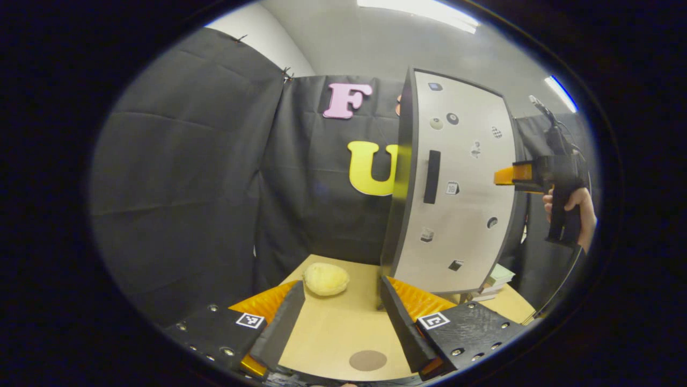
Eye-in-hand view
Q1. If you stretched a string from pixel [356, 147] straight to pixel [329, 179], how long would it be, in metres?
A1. 0.288m

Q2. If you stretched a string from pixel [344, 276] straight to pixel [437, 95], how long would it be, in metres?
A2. 0.872m

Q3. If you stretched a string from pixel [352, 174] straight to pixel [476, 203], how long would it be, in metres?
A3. 0.737m

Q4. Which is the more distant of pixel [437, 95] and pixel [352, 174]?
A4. Pixel [352, 174]

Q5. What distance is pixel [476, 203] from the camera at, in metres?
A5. 0.399m

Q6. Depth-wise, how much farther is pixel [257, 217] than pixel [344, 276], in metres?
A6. 0.409m

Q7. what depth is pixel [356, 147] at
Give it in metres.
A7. 1.031m

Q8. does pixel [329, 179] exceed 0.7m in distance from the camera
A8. Yes

